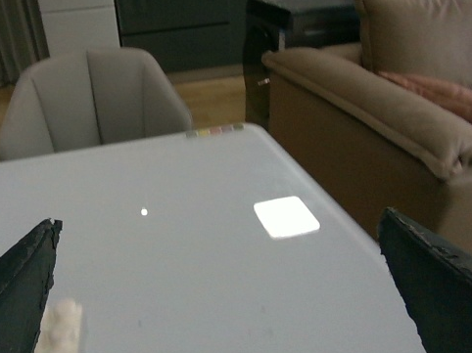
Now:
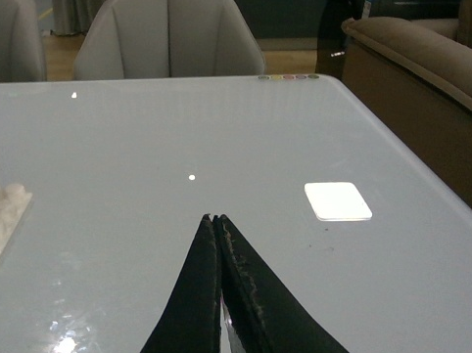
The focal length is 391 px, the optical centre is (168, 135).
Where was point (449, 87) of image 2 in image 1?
[362, 114]
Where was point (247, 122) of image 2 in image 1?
[178, 190]
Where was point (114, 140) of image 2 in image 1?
hidden
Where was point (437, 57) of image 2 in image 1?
[347, 86]
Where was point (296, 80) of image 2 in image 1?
[222, 134]
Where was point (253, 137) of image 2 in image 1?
[185, 207]
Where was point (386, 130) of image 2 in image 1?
[309, 181]
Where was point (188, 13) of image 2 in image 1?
[110, 74]
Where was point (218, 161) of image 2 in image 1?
[153, 243]
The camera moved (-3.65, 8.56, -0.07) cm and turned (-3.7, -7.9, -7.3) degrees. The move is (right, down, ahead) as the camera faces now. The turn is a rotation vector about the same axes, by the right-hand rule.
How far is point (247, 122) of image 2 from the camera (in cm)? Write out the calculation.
Same point in image 1: (178, 190)
Lens distortion: small
Corrected for the turn = (178, 190) rotated by (3.7, 7.9, 7.3) degrees = (227, 169)
Disparity in y = 169 - 122 = 47 px
Pixels from centre = 169 - 135 = 34 px
Depth = (focal length * move down - pixels from centre * move ahead) / disparity = (391 * 8.56 - 34 * (-0.07)) / 47 = (3346.96 - (-2.38)) / 47 = 3349.34 / 47 = 71.3 cm
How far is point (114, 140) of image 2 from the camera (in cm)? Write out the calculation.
Same point in image 1: hidden, so can't triangulate
Depth by eye ≈ 66.4 cm
